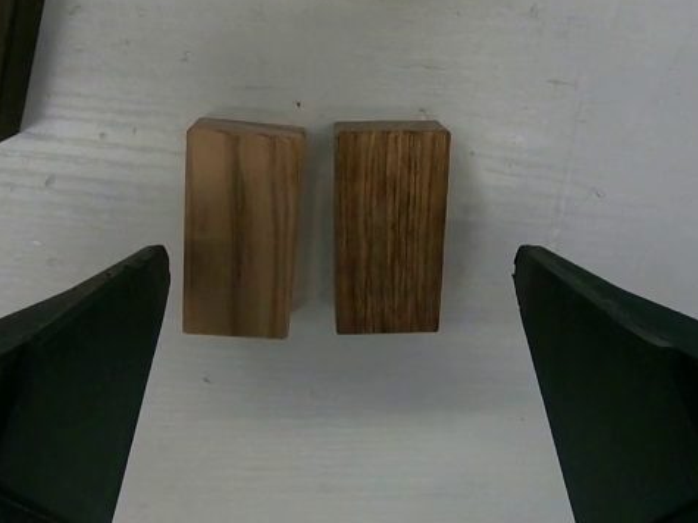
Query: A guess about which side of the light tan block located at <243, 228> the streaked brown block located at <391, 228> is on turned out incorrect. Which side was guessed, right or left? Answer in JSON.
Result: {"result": "left"}
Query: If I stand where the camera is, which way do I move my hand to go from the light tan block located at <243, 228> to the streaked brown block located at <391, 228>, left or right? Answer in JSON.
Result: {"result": "right"}
